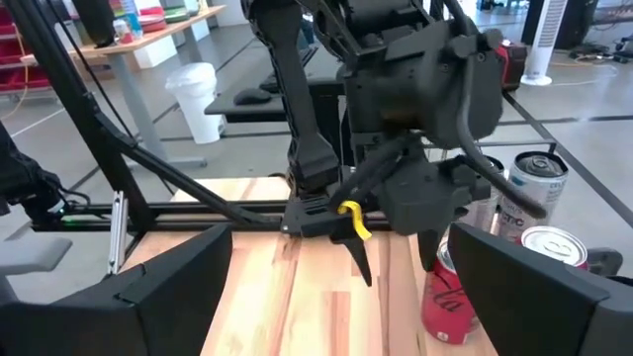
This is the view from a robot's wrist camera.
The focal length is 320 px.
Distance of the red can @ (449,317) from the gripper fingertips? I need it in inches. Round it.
12
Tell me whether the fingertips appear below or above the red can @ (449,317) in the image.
above
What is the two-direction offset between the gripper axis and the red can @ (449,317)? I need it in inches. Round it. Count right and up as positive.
6, -8
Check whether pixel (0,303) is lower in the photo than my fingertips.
yes
